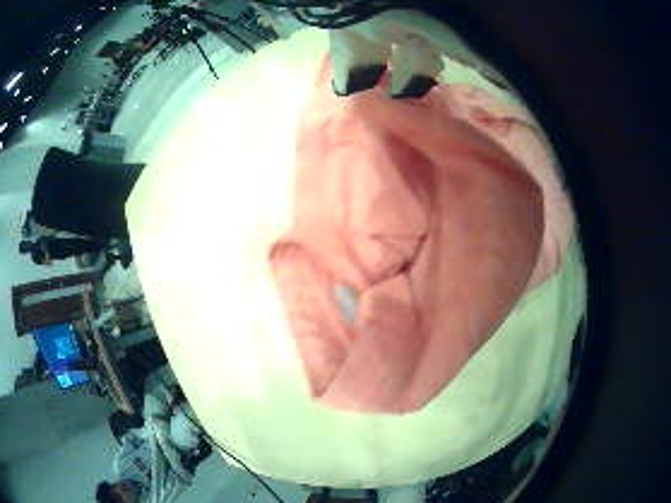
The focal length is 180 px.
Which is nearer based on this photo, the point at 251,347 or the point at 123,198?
the point at 251,347

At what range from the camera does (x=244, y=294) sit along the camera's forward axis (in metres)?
0.20

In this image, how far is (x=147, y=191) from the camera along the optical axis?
23.8cm

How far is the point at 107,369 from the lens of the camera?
25.1cm

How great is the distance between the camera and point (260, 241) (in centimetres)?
19.3

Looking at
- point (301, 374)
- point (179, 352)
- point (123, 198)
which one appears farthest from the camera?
point (123, 198)

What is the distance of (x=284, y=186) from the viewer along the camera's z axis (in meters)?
0.19

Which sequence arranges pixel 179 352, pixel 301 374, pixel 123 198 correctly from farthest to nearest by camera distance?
pixel 123 198 → pixel 179 352 → pixel 301 374

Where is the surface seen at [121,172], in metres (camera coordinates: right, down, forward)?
(-0.885, -0.465, 0.416)

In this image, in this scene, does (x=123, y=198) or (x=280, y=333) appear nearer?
(x=280, y=333)

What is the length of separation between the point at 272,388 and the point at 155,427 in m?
1.28

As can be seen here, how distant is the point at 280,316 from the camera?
7.30 inches

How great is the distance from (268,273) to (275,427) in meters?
0.24

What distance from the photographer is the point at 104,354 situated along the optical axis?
0.27m

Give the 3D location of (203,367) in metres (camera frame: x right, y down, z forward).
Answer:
(-0.214, 0.196, 0.205)

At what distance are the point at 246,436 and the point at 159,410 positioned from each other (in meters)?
1.15

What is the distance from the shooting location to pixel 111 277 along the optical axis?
1325mm

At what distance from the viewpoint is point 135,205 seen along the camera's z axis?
247 mm

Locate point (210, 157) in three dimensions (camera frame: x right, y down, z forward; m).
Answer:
(-0.162, -0.148, 0.209)

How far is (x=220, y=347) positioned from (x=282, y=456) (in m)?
0.24

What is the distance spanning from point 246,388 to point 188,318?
153 mm

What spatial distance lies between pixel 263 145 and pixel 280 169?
0.04m
